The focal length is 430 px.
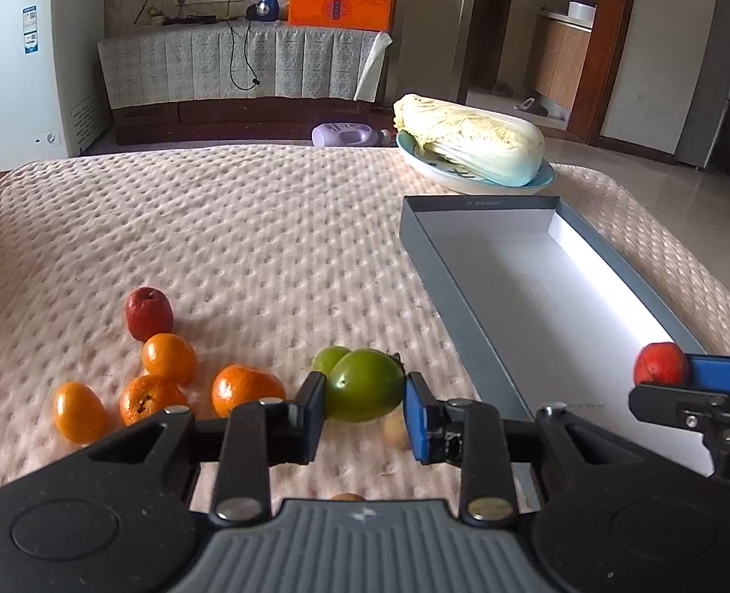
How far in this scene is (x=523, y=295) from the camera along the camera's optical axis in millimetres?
332

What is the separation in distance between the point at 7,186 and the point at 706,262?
2.338 metres

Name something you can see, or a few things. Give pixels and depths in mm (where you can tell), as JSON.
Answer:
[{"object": "smaller green fruit", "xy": [329, 358]}, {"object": "cabbage plate", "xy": [540, 178], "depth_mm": 475}, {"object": "large green fruit", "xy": [363, 385], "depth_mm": 141}, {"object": "bed", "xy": [253, 222], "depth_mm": 383}]

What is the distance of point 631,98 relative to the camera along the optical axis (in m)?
2.134

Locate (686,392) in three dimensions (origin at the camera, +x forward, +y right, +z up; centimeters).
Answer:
(13.8, 13.5, -4.2)

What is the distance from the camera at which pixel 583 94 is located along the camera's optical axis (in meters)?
2.295

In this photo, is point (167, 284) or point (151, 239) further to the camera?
point (151, 239)

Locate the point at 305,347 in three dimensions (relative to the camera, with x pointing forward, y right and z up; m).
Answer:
(0.275, -0.038, -0.033)

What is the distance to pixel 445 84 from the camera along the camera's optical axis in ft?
6.589

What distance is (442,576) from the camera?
0.047 meters

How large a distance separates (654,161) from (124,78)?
3324 mm

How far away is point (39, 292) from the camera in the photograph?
0.279 meters

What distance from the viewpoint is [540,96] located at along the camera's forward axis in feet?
9.842

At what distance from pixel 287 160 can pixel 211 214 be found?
141 mm

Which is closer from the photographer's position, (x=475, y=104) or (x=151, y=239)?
(x=151, y=239)

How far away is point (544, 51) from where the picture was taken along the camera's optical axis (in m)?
2.797

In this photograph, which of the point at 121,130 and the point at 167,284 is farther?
the point at 121,130

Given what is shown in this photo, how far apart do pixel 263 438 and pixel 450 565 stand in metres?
0.049
